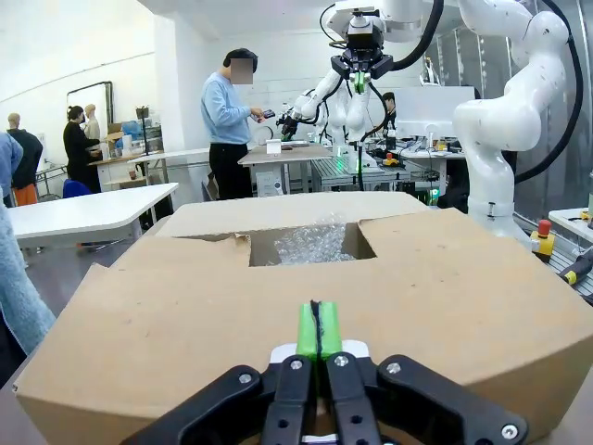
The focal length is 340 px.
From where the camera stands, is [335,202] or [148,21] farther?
[148,21]

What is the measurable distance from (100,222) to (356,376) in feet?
3.298

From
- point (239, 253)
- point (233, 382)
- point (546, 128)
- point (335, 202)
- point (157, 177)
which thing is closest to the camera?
point (233, 382)

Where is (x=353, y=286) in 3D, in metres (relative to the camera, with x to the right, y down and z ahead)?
(0.036, 0.036, 0.199)

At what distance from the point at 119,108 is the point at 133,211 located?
493.4 centimetres

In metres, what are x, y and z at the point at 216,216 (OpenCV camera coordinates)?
(-0.097, -0.013, 0.408)

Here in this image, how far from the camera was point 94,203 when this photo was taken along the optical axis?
116.6 centimetres

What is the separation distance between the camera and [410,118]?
90.26 inches

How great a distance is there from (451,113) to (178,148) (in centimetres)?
317.5

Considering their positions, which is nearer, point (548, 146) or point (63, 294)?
point (63, 294)

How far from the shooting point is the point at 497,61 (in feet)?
10.036

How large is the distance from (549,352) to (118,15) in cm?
620.5

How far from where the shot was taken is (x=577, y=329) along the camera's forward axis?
13.5 centimetres

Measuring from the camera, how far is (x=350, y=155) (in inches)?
106.96

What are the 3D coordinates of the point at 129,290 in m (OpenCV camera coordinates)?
(-0.107, 0.041, 0.197)

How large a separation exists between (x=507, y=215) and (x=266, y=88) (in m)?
4.454

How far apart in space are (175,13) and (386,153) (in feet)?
9.810

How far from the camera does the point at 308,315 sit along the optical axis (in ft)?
0.447

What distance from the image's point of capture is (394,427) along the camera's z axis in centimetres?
9.5

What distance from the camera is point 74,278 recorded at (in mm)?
2587

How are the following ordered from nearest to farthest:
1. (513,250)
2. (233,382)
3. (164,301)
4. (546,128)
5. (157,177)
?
(233,382)
(164,301)
(513,250)
(546,128)
(157,177)

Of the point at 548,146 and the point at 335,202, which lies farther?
the point at 548,146

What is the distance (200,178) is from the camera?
427.5cm
